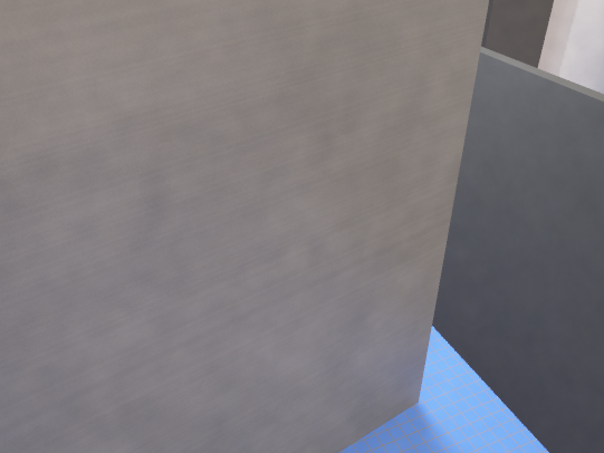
### i need the depth for pixel <430, 86>
(Unit: mm) Roughly is fine.
305 millimeters

### Is pixel <482, 132> nearer than 700 millimeters to the camera or not? (yes/no)
no

### Pixel <353, 434> to pixel <336, 447>, how far? (Unit: mm) Roughly is fine.
18 millimeters

### From the camera's point of view, is pixel <353, 434> or pixel <298, 29> farther away?
pixel <353, 434>

### Pixel <442, 364> is it farther from camera than pixel <336, 447>? (yes/no)
yes

### Work out how far pixel <379, 398> is from the camera's viewpoint. (Unit: mm) Roughly is fine.
449 millimeters

### What is the distance between pixel <379, 398> and pixel <298, 29>, measured point to point? (Unit: mm) Roughly is fine.
316 millimeters

